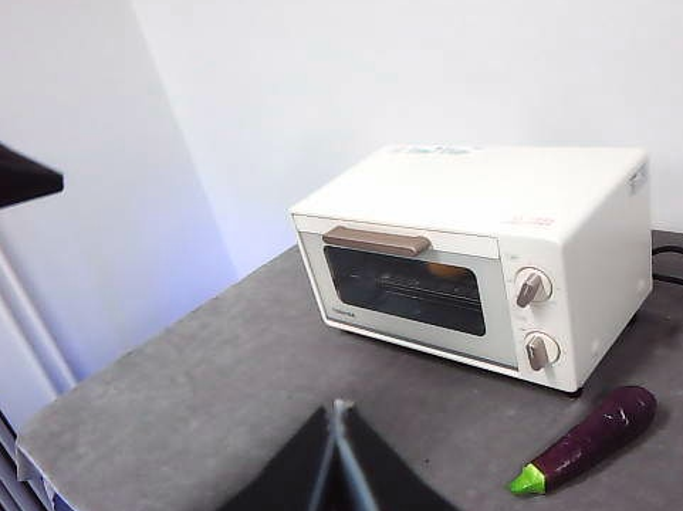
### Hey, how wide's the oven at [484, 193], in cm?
27.4 centimetres or so.

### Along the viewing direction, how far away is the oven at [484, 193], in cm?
69.1 centimetres.

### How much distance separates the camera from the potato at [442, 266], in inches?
The potato at [442, 266] sits about 26.8 inches away.

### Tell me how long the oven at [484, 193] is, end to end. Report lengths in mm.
About 417 millimetres, I think.

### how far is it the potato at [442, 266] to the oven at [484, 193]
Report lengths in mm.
Somewhere around 93 millimetres.

